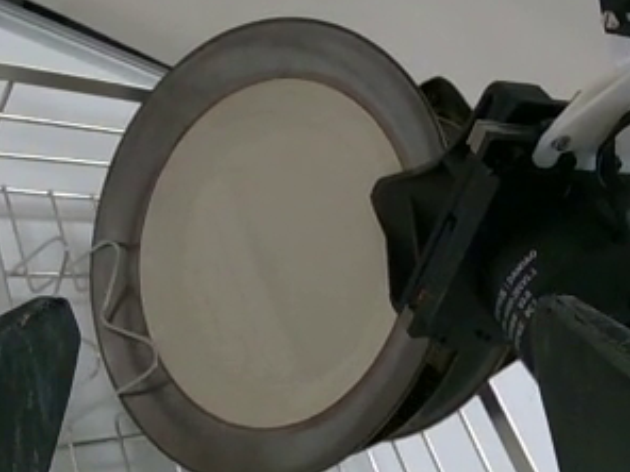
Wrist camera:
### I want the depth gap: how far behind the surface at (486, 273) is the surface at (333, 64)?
3.7 inches

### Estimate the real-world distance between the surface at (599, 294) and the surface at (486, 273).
1.7 inches

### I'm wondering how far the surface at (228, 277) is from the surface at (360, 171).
3.5 inches

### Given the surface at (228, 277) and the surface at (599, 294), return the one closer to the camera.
the surface at (599, 294)

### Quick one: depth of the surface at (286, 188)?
15.3 inches

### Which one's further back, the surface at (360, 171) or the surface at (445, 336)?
the surface at (360, 171)

